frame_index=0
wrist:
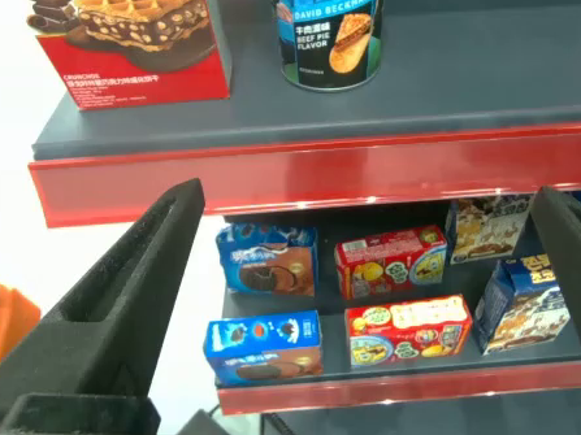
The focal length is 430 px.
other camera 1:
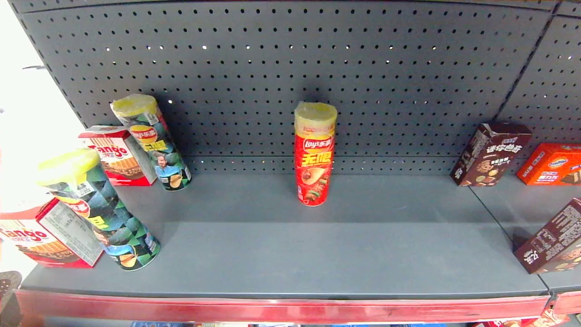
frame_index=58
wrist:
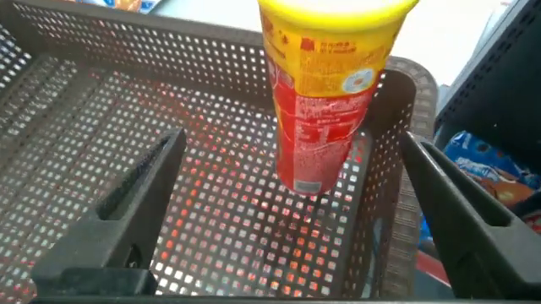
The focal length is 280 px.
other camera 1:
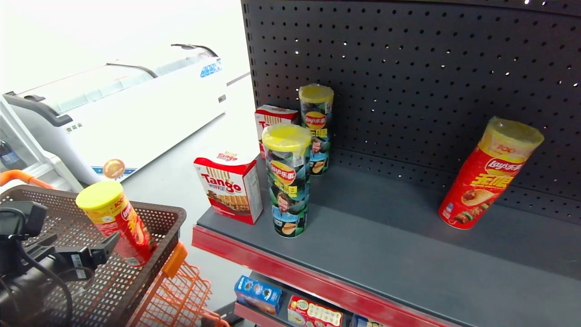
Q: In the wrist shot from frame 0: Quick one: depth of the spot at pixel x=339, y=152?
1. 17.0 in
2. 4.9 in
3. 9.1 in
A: 3
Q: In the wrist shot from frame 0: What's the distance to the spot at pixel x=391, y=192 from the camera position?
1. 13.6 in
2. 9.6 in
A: 2
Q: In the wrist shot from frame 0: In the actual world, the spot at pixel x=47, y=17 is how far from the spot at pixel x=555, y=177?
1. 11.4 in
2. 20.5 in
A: 1
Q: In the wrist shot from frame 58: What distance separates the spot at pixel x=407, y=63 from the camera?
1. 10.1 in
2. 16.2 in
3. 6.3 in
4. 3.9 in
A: 1
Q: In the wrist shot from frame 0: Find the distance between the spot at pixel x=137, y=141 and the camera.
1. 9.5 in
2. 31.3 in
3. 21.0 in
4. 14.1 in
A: 1
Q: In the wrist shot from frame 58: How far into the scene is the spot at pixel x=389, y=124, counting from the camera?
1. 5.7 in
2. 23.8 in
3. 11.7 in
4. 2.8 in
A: 3
